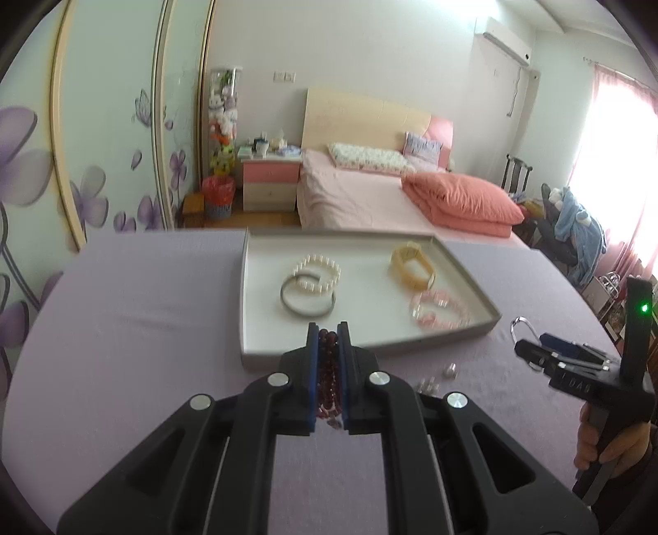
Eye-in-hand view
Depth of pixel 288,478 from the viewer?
The estimated depth of pixel 288,478 from the camera is 0.15 meters.
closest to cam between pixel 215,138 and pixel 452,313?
Of pixel 215,138 and pixel 452,313, the one in front from the camera's view is pixel 452,313.
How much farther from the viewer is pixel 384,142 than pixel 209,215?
The front-to-back separation from pixel 209,215 back to pixel 384,142 is 0.33 meters.
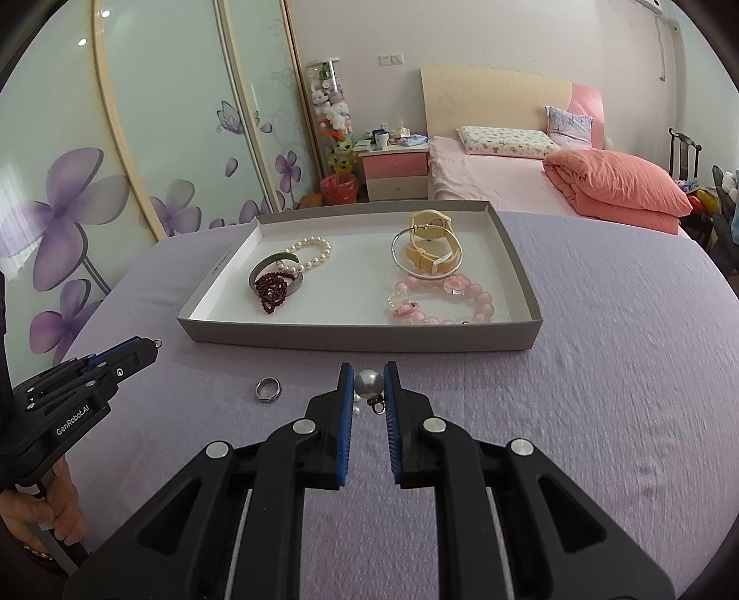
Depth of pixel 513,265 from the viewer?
The estimated depth of pixel 513,265 from the camera is 0.25 meters.
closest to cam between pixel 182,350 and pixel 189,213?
Of pixel 182,350 and pixel 189,213, the one in front from the camera's view is pixel 182,350.
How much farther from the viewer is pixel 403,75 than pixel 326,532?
The front-to-back separation from pixel 326,532 back to pixel 403,75 is 1.44 meters.
